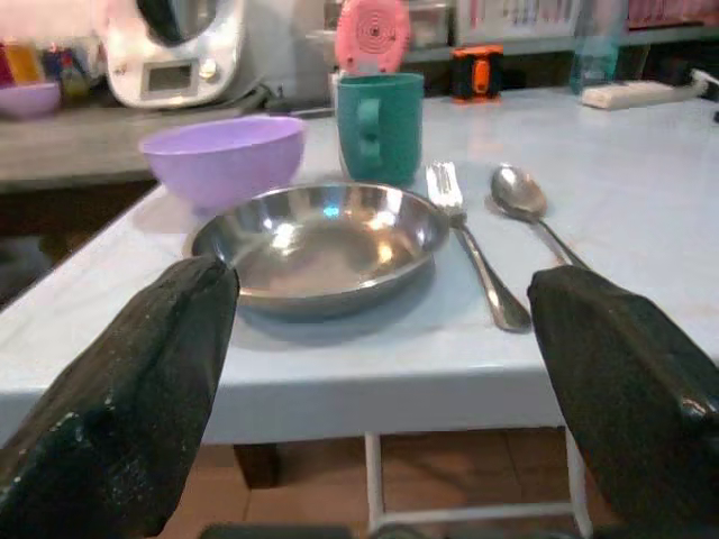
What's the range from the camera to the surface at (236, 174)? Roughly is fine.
~35 cm
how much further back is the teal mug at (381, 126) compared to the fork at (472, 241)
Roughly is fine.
~6 cm
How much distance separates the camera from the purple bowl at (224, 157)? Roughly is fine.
~34 cm
